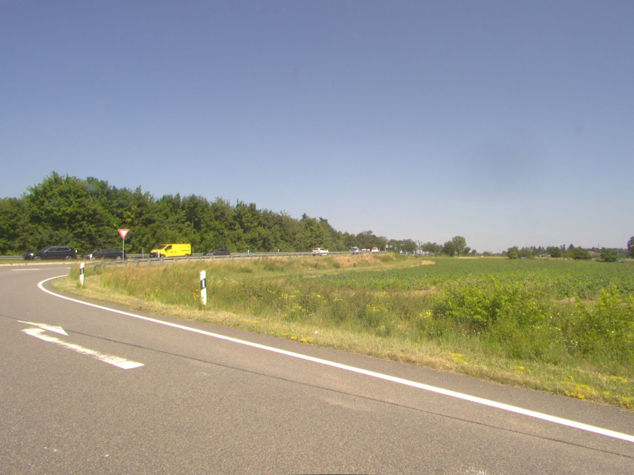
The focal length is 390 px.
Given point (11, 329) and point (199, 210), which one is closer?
point (11, 329)

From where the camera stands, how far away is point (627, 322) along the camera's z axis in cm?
720

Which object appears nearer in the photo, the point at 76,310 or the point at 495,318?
the point at 495,318

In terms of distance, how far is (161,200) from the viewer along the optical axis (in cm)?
6506

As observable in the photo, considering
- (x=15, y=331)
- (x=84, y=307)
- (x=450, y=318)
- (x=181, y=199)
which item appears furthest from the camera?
(x=181, y=199)

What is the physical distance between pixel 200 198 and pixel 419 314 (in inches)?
2478

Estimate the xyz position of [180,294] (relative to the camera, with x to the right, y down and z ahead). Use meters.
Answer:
(-4.37, 1.77, 12.66)

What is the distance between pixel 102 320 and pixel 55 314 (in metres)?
1.87

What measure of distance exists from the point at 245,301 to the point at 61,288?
8.10 metres

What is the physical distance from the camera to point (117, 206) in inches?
2204

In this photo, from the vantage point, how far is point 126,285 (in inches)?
651

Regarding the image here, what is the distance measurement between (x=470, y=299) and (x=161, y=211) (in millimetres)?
60316

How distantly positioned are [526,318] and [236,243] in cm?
6571

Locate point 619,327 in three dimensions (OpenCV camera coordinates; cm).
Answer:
(577, 165, 716)

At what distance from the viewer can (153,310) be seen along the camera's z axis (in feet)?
32.6

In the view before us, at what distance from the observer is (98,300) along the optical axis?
12241 mm

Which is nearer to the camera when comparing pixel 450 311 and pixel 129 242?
pixel 450 311

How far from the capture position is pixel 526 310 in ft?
28.6

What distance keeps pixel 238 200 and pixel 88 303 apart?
64.1 m

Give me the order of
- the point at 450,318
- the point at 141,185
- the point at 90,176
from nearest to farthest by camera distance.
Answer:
the point at 450,318, the point at 90,176, the point at 141,185

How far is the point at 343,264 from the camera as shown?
2723 inches

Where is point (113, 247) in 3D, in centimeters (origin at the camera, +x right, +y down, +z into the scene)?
(-2636, 123, 5160)

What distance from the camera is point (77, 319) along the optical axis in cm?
851
